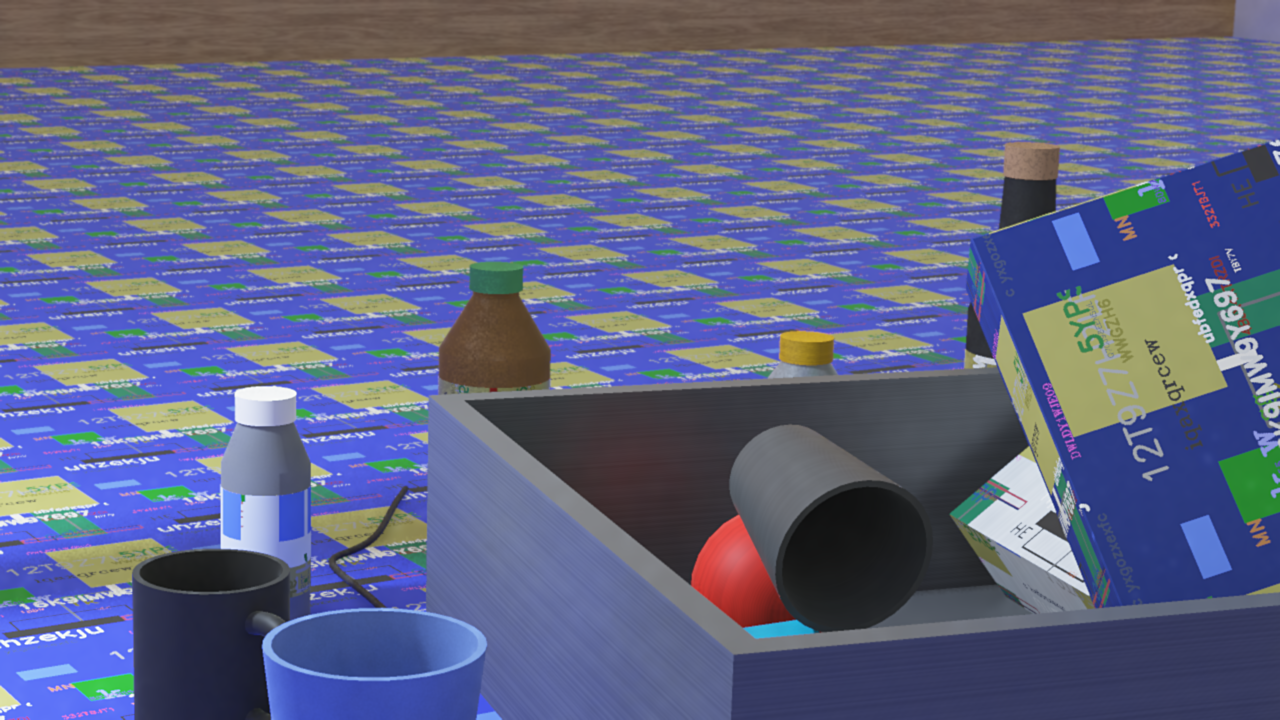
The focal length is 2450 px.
What's the camera depth reading for the cup near 837,540?

1.080 m.

What's the camera depth reading for the bottle near 269,487?

1.204 m.

What's the distance from my viewpoint to the mug near 205,633?

1.026 m.

How far is the spot at pixel 484,712 from where the picture was taken?

1.113 m.

